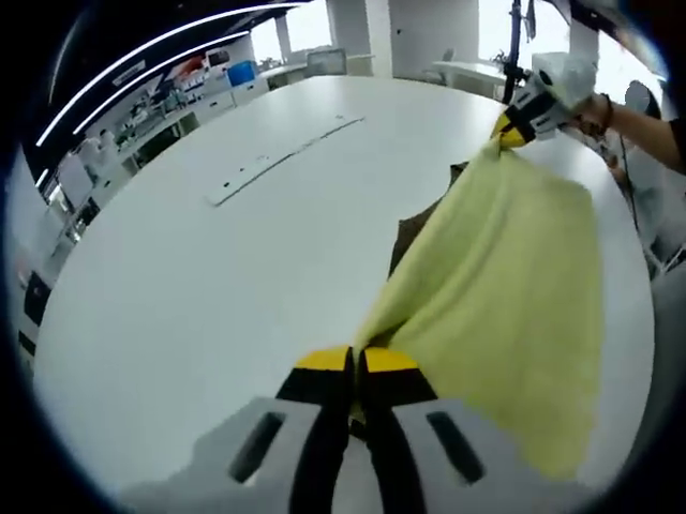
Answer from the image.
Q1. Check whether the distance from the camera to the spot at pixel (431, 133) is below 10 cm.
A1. no

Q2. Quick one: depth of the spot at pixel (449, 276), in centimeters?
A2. 13.8 cm

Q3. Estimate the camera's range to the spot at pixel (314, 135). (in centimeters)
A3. 31.7 cm

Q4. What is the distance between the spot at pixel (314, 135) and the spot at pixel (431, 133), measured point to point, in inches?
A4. 7.1 in

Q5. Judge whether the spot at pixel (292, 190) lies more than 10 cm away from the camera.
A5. yes

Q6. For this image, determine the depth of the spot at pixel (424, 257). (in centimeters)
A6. 14.0 cm

